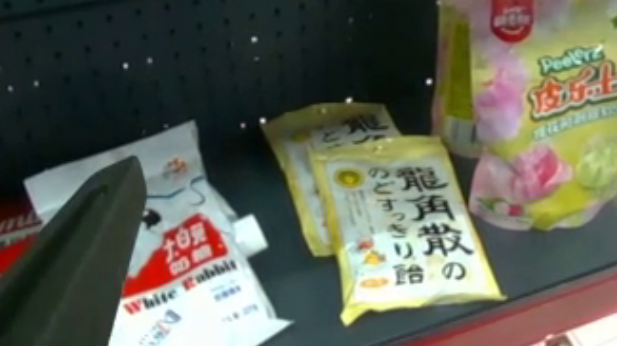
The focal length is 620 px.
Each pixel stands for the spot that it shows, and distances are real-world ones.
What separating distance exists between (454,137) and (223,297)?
277 millimetres

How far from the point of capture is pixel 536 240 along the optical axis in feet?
1.76

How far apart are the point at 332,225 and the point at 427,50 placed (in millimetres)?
253

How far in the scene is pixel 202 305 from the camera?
1.519ft

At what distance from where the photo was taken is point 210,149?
2.070ft

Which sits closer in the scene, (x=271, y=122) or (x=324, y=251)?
(x=324, y=251)

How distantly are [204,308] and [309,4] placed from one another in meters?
0.30

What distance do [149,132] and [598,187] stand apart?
422 millimetres

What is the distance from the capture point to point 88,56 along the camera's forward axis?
55.7 cm

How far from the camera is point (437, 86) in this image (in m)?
0.58

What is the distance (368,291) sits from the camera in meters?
0.48

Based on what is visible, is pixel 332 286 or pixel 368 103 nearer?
pixel 332 286

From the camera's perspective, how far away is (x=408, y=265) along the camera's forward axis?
494 millimetres

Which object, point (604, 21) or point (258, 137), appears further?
point (258, 137)

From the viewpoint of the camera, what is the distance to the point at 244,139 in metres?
0.64

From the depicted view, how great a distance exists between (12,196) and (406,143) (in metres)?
0.38

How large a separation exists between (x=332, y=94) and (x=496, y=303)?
286mm

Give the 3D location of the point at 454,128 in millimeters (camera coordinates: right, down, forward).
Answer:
(141, -42, 598)

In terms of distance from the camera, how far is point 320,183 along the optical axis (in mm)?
560

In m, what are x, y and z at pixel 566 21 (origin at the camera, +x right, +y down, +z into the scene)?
(0.198, -0.116, 0.474)

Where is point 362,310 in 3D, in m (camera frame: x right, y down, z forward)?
(0.042, 0.108, 0.477)
